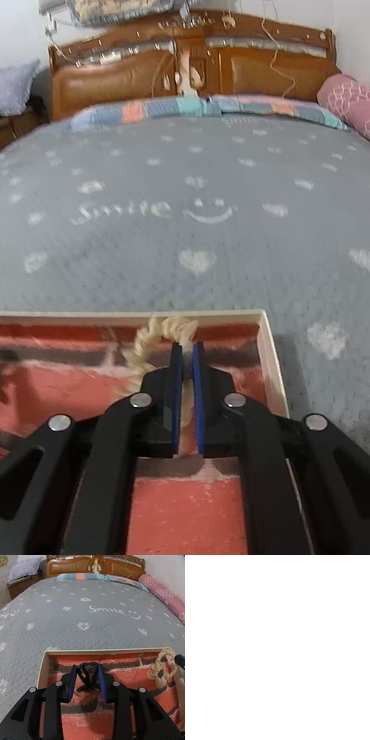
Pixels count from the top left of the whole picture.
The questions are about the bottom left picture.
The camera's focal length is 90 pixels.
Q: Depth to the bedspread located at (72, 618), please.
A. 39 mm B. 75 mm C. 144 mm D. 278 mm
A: D
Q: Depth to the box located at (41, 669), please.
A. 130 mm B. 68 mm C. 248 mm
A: A
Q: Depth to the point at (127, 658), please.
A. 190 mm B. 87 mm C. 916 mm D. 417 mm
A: A
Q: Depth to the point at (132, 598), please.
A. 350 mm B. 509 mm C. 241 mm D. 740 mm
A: B
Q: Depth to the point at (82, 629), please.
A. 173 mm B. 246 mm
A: B
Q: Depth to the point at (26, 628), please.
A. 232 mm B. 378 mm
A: A
